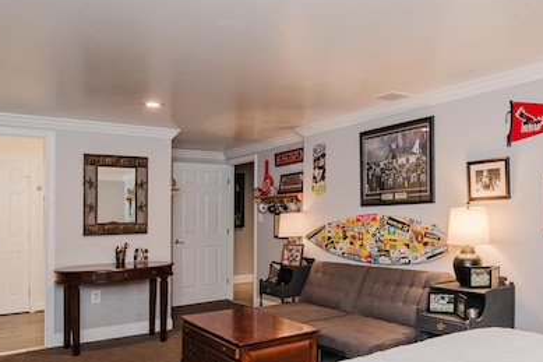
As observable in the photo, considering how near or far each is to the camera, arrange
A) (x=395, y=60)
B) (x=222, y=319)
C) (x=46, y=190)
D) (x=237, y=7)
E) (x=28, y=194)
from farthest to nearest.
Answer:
(x=28, y=194)
(x=46, y=190)
(x=222, y=319)
(x=395, y=60)
(x=237, y=7)

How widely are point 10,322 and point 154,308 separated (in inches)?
84.5

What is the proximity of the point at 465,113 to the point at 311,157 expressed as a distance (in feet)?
6.50

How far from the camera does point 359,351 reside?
3237 millimetres

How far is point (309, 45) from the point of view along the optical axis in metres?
2.87

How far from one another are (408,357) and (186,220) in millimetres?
5290

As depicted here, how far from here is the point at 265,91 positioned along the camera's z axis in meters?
3.87

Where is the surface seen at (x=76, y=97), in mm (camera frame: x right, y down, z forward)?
(-1582, -675, 4184)

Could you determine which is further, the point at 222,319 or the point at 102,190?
the point at 102,190

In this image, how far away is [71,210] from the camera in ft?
16.9

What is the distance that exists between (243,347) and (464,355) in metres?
1.66

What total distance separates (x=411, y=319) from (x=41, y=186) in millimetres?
5103

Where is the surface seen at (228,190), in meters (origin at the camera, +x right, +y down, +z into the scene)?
(-0.62, 0.15, 7.28)

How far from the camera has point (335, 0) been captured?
7.55 ft

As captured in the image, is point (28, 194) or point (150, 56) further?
point (28, 194)

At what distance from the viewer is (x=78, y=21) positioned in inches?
103

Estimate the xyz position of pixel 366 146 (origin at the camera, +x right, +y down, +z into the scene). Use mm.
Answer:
(905, -327, 4582)

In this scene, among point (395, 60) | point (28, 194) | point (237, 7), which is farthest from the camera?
point (28, 194)

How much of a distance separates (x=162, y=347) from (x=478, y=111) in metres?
3.65

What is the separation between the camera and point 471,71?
332 cm

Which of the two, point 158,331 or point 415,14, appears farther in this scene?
point 158,331

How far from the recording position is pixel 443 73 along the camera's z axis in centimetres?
336

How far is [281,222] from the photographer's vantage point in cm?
553
